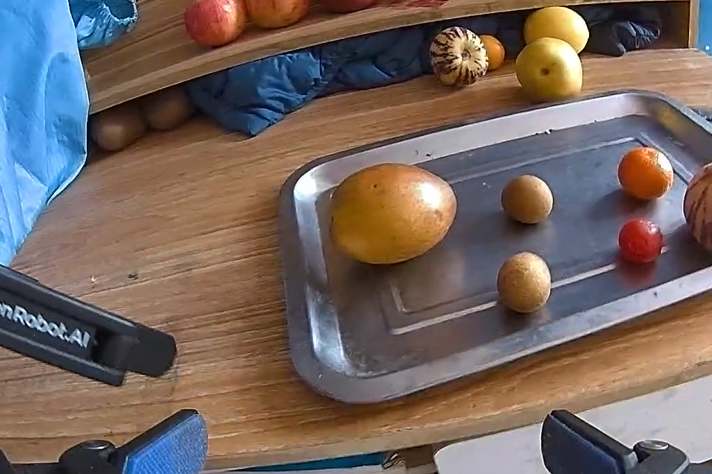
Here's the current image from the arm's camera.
**Question:** With a horizontal ruler's zero at the left edge of the photo, which has the smaller reading, the tiny red fruit at pixel (640, 240) or the large yellow-brown fruit at pixel (392, 212)?
**Answer:** The large yellow-brown fruit.

**Question:** Were the wrist camera rolled upside down about its lens axis, would the large yellow-brown fruit at pixel (392, 212) show up to the left or right of the tiny red fruit at pixel (640, 240)?
**Answer:** Right.

**Question:** If a report wrongly lists one of the large yellow-brown fruit at pixel (392, 212) or the tiny red fruit at pixel (640, 240) as the larger, which one does it list?
**Answer:** The tiny red fruit.

**Question:** If you resized a life-size image of the large yellow-brown fruit at pixel (392, 212) to match the actual dimensions of the tiny red fruit at pixel (640, 240), would you be shrinking it?
**Answer:** Yes.

